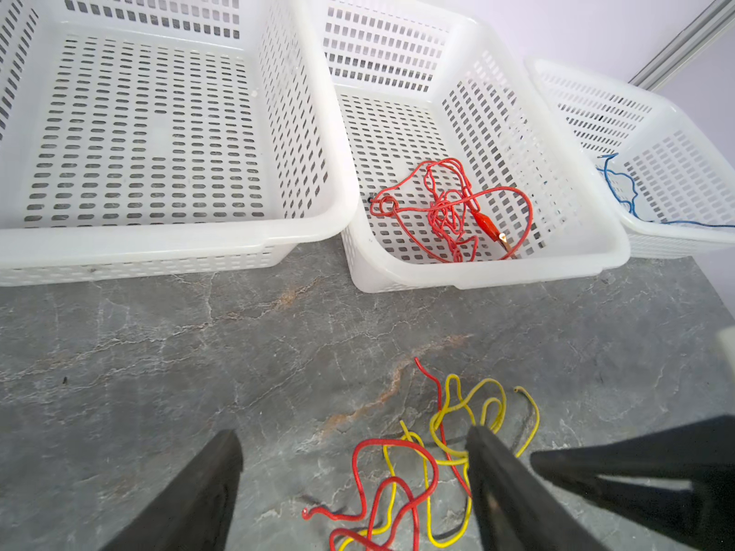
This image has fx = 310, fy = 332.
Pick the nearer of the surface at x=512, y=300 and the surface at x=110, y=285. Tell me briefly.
The surface at x=110, y=285.

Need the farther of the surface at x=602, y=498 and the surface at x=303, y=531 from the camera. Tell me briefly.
The surface at x=303, y=531 is more distant.

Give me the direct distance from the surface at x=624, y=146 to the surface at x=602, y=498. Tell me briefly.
Roughly 62.2cm in a straight line.

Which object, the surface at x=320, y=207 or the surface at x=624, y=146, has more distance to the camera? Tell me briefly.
The surface at x=624, y=146 is further away.

